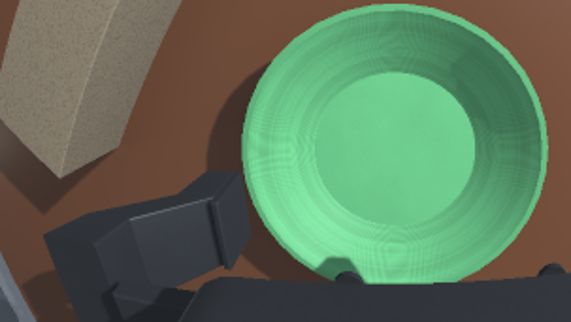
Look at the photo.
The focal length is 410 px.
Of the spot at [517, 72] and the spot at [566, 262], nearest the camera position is the spot at [517, 72].
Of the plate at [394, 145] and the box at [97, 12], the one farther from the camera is the plate.
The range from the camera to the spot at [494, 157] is 7.1 inches.
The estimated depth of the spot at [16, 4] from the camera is 9.3 inches.
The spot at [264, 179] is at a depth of 8.0 inches.
